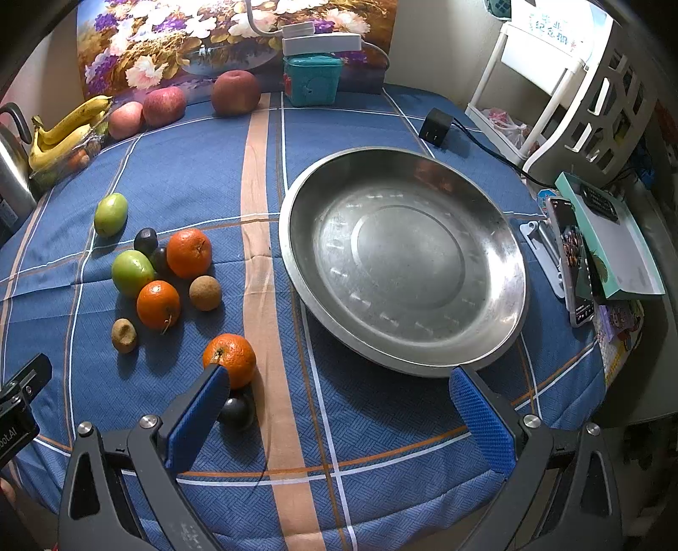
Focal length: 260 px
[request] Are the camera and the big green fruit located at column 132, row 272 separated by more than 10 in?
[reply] no
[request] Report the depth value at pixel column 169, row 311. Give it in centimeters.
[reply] The camera is 16.0 cm from pixel column 169, row 311.
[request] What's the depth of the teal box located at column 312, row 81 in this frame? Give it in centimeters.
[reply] Depth: 29.1 cm.
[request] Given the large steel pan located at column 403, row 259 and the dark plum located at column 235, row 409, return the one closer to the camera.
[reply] I'd say the dark plum.
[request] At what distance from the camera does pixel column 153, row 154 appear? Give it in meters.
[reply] I'd estimate 0.252 m.
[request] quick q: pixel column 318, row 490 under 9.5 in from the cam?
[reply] yes
